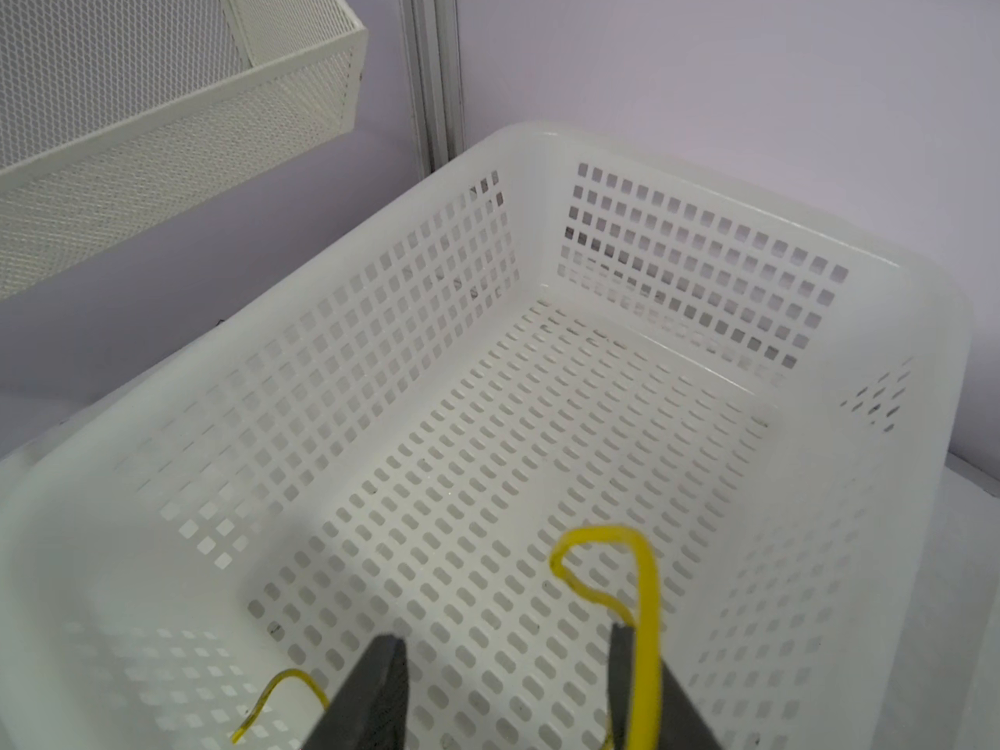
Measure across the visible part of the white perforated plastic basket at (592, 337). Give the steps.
Real size ~ 32.1 cm
Opposite edges: (26, 482), (937, 482)
Apparent size = 937 - 26 = 911 px
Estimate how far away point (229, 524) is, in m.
0.255
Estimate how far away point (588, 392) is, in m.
0.331
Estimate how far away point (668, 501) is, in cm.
28.6
